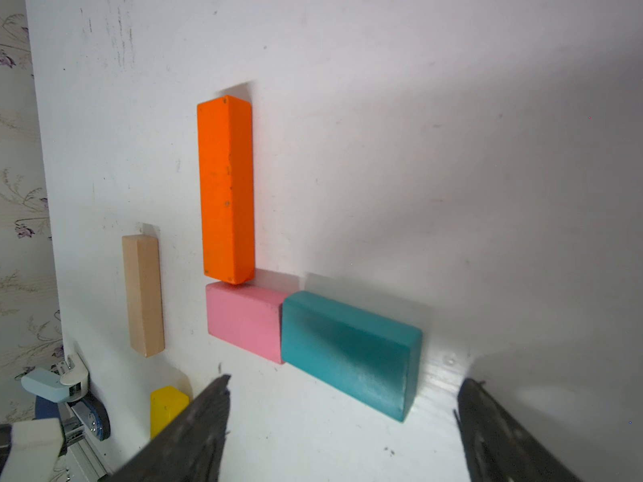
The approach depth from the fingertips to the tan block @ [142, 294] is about 10.0 cm.
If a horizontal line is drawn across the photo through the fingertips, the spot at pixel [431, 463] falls below it.
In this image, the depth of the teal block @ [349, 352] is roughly 10.5 cm.
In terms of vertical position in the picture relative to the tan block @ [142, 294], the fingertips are further down.
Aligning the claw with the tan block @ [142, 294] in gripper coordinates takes 14.9 cm left and 3.5 cm down.
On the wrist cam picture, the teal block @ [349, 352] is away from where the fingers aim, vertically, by 0.5 cm up.
